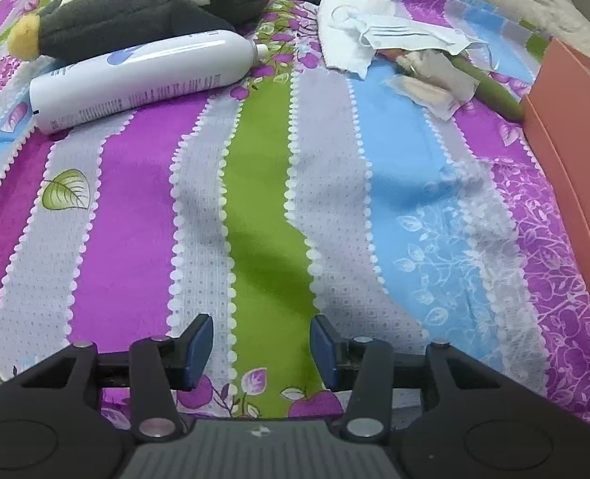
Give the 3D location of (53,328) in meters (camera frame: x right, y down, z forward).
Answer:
(-0.141, 0.053, 0.168)

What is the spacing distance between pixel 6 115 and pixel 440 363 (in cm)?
44.5

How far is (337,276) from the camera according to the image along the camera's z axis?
18.5 centimetres

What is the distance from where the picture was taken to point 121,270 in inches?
7.69

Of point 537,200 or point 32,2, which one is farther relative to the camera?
point 32,2

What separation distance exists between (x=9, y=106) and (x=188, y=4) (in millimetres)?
243

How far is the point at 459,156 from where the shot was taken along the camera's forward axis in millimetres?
288

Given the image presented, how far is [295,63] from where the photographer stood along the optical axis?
13.25 inches

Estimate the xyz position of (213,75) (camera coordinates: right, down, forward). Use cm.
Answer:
(-7.4, -15.5, 30.0)

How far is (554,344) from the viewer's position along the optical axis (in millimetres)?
190

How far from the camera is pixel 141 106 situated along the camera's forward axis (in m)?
0.294

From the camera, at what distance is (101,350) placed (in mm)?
167

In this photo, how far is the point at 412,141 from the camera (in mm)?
289

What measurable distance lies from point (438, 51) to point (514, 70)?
0.183 meters

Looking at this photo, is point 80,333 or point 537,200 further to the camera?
point 537,200

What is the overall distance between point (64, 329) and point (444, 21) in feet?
2.112

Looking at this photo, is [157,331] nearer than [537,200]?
Yes
